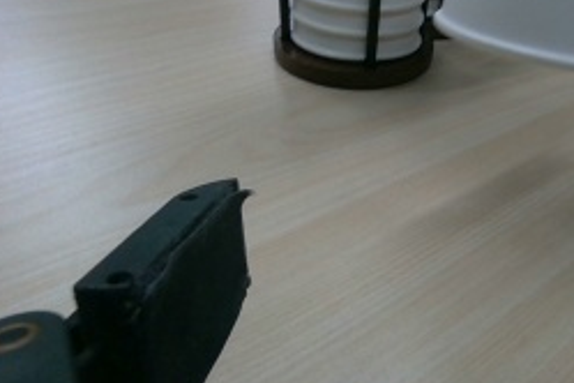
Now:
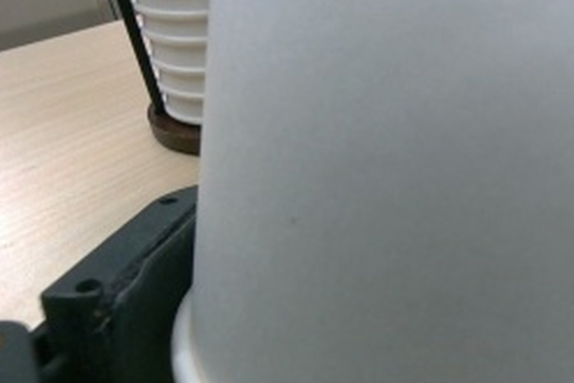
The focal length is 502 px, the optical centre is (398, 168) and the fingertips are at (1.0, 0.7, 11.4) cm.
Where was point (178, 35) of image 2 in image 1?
out of view
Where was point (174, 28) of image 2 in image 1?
out of view
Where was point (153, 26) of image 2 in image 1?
out of view
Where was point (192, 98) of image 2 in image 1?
[321, 29]
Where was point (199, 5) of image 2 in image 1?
out of view
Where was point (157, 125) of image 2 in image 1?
[282, 49]
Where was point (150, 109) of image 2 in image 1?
[277, 33]
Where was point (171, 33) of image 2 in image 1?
out of view
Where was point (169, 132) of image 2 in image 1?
[293, 57]
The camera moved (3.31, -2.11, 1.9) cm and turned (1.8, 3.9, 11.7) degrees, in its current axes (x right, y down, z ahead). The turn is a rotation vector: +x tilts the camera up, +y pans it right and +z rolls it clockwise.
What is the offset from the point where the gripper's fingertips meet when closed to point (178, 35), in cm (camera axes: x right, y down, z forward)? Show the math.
Same point in image 1: out of view, so can't triangulate
Depth ≈ 25.4 cm
Right of the camera = (x - centre x) * depth / focal length = (178 - 398) * 25.4 / 502 = -11.1 cm
Down from the camera = (y - centre y) * depth / focal length = (35 - 168) * 25.4 / 502 = -6.7 cm
From the fingertips = (right, down, depth) - fingertips = (-11.1, -6.7, 25.4) - (1.0, 0.7, 11.4) = (-12.1, -7.4, 14.0) cm
Between the fingers? no
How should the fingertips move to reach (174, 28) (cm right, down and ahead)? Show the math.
Same point in image 1: out of view, so can't triangulate
Depth ≈ 25.3 cm
Right of the camera = (x - centre x) * depth / focal length = (174 - 398) * 25.3 / 502 = -11.3 cm
Down from the camera = (y - centre y) * depth / focal length = (28 - 168) * 25.3 / 502 = -7.1 cm
From the fingertips = (right, down, depth) - fingertips = (-11.3, -7.1, 25.3) - (1.0, 0.7, 11.4) = (-12.3, -7.8, 13.9) cm
Between the fingers? no
